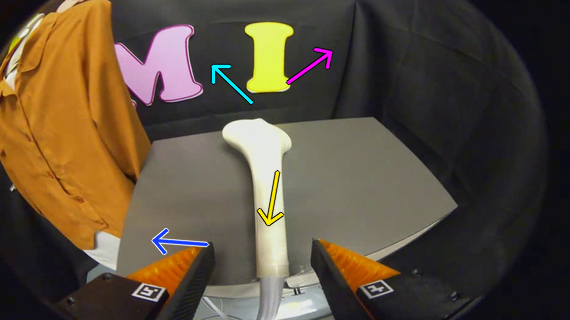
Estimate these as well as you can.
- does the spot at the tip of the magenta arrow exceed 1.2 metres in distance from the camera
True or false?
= False.
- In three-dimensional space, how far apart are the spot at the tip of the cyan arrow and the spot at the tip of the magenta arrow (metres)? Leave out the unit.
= 0.448
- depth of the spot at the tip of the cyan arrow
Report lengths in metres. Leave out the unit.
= 0.559
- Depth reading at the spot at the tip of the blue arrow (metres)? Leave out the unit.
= 0.192
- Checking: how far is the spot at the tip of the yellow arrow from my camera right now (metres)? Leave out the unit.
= 0.196
